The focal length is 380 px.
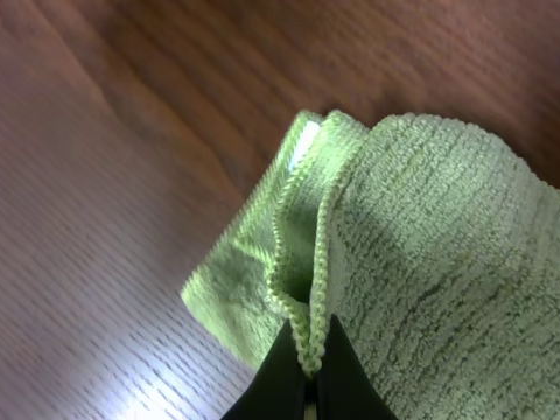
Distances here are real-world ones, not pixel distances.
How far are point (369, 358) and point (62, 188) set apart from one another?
0.158 meters

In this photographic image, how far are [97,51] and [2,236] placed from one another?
9.9 cm

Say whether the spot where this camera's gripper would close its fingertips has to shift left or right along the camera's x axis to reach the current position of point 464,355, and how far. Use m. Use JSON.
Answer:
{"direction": "right", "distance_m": 0.049}

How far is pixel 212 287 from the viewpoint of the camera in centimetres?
13.6

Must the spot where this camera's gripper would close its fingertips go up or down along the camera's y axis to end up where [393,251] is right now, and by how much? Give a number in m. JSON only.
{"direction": "up", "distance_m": 0.022}

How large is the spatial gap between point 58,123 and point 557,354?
8.71 inches

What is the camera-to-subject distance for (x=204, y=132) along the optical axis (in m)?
0.177

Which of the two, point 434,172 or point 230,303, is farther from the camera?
point 230,303

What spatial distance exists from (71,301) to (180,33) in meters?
0.135

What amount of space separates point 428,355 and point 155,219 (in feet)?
0.420

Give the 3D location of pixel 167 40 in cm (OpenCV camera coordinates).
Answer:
(-5.3, -8.0, 18.3)

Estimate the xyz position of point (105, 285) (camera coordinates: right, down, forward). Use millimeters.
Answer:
(-79, 35, 180)

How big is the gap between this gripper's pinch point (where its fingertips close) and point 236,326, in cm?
4.6

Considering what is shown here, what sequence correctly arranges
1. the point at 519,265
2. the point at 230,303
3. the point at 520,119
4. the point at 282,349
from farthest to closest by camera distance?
the point at 520,119 → the point at 230,303 → the point at 519,265 → the point at 282,349

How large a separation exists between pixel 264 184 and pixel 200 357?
83mm

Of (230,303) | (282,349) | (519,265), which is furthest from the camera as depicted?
(230,303)

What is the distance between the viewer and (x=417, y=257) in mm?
114

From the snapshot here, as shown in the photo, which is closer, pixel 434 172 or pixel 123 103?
pixel 434 172

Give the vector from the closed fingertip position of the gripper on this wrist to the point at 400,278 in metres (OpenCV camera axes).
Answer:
(0.030, -0.013, 0.019)

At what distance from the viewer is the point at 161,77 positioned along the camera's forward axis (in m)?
0.182

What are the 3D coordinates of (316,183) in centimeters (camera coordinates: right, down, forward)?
(1.2, -0.9, 12.3)

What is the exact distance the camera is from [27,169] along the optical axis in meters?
0.189

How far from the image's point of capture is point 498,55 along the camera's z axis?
0.527ft

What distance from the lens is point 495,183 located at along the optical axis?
0.113 metres

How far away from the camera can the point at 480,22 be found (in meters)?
0.163

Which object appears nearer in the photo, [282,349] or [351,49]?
[282,349]

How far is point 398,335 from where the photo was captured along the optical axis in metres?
0.113
